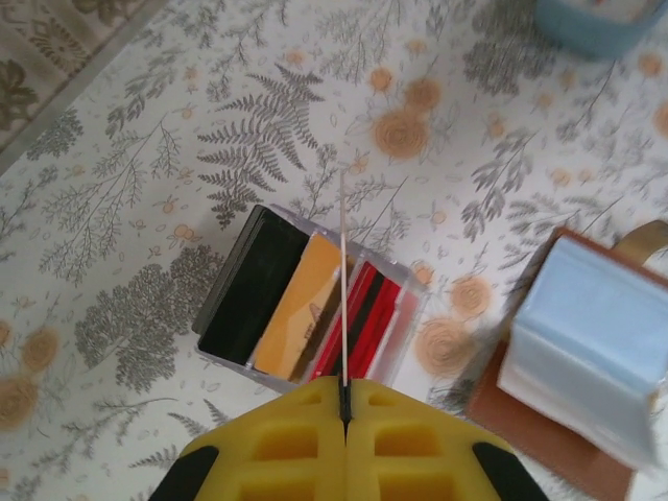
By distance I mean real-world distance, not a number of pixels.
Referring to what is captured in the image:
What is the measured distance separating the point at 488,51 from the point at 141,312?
1.186ft

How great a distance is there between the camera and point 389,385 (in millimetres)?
285

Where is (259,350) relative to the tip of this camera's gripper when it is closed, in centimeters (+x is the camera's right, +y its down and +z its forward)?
(-4.8, 2.5, 14.8)

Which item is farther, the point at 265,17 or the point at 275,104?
the point at 265,17

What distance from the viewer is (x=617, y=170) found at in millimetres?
312

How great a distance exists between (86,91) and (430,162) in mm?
323

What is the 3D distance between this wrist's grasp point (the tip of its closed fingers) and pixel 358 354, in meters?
0.170

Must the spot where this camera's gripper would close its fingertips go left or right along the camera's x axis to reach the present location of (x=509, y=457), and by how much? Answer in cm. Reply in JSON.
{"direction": "right", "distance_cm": 2.3}

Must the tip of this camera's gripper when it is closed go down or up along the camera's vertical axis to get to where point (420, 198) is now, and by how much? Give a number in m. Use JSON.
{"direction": "up", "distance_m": 0.075}

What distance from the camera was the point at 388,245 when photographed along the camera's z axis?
31.2 centimetres

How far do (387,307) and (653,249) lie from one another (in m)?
0.193

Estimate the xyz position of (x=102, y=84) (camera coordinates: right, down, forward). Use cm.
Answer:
(-21.9, -15.6, 37.6)

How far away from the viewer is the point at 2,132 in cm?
37.1

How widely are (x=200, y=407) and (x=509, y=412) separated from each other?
0.215 metres

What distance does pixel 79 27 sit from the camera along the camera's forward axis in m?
0.378

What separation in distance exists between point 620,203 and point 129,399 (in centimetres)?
39.7

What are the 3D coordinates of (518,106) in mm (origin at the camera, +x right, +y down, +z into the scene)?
(149, -119, 333)

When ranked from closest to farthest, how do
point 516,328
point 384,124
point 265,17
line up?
point 516,328, point 384,124, point 265,17

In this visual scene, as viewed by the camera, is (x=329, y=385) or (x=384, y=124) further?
(x=384, y=124)

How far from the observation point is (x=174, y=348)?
306 millimetres

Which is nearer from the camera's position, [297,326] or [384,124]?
[297,326]

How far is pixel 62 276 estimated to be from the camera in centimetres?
33.0

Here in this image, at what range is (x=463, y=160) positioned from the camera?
0.325 meters

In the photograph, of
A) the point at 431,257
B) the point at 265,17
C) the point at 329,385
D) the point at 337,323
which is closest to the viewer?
the point at 329,385

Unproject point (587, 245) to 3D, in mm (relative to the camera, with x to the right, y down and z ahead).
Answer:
(183, -4, 296)

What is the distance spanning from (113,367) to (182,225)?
12.0cm

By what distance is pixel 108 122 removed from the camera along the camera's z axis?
36.5 centimetres
